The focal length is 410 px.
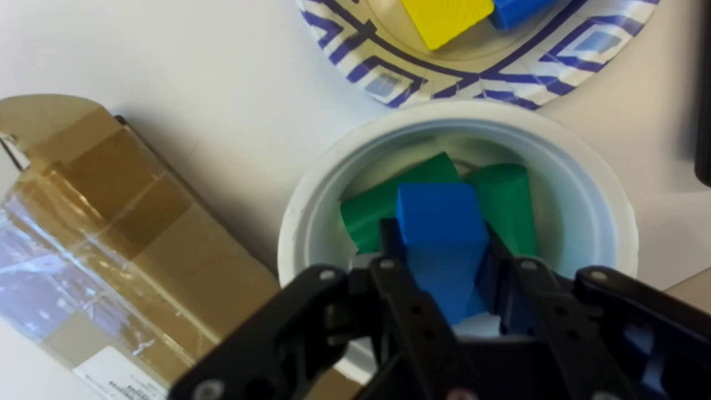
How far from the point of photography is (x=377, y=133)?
0.527ft

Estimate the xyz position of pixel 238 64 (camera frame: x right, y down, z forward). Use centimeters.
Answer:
(-6.4, -7.3, 21.6)

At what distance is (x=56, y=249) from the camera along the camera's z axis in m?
0.183

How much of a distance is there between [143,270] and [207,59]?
113mm

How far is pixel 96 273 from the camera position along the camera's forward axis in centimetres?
18.5

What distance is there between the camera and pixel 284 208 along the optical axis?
0.804 ft

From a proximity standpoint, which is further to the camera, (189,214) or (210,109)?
(210,109)

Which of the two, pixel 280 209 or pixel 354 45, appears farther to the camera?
pixel 280 209

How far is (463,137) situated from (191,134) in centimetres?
15.2

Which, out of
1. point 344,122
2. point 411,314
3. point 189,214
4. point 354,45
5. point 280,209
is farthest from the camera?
point 280,209

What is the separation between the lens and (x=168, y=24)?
0.694 feet

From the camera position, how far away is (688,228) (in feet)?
0.772

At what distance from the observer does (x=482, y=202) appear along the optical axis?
0.205 metres

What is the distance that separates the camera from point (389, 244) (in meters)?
0.144

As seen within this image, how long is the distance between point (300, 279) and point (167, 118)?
0.529 ft

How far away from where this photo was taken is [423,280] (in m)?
0.158

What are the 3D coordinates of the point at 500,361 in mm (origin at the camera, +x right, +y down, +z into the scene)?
(31, 35, 89)

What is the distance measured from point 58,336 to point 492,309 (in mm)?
225

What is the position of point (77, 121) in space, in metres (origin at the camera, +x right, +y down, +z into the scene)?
(-0.126, -0.036, 0.183)

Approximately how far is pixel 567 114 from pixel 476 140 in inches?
2.06

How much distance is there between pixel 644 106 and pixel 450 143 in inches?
4.01

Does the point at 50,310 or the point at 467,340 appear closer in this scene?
the point at 467,340

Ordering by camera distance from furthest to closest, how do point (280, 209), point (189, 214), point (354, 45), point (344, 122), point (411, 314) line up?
point (280, 209)
point (344, 122)
point (189, 214)
point (354, 45)
point (411, 314)
